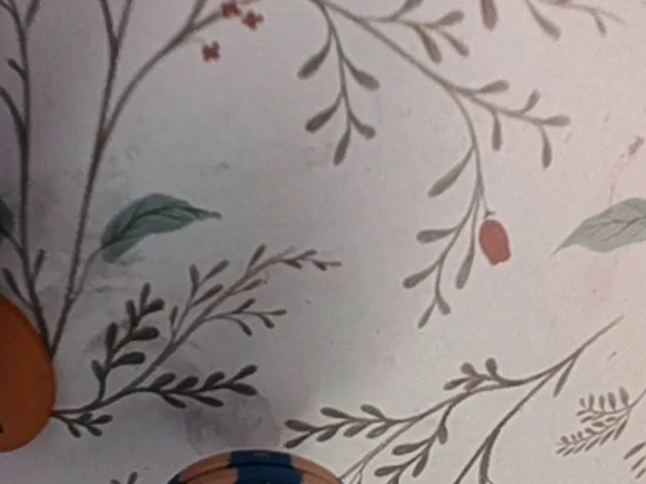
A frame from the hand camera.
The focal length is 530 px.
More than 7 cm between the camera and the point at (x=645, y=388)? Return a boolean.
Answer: true
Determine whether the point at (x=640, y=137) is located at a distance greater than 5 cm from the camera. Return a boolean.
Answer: true
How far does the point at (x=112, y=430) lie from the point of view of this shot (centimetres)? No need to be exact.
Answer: 12 cm
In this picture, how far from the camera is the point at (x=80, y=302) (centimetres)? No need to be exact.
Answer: 11 cm
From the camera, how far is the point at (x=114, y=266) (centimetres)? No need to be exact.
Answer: 11 cm
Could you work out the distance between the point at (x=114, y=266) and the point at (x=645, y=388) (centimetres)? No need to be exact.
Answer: 14 cm
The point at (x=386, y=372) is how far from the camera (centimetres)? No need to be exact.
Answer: 12 cm
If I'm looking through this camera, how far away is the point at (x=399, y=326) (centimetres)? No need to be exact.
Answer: 12 cm
